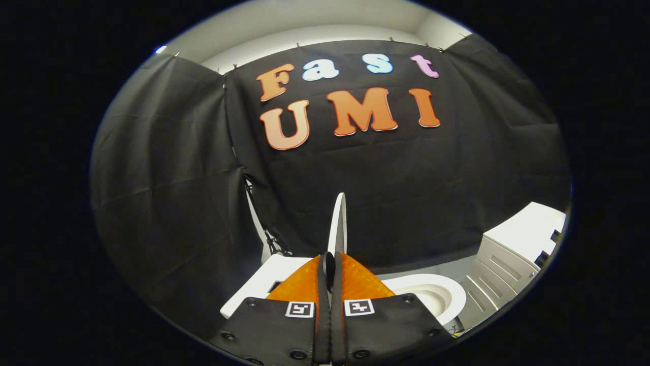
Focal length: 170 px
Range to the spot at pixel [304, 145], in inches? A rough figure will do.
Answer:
39 in
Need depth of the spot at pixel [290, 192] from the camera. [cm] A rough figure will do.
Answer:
111 cm
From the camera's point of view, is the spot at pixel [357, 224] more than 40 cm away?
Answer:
Yep
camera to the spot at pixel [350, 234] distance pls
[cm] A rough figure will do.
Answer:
114 cm
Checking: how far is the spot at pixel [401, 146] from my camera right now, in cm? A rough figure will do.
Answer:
91 cm
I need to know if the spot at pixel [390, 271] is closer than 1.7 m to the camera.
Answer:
Yep
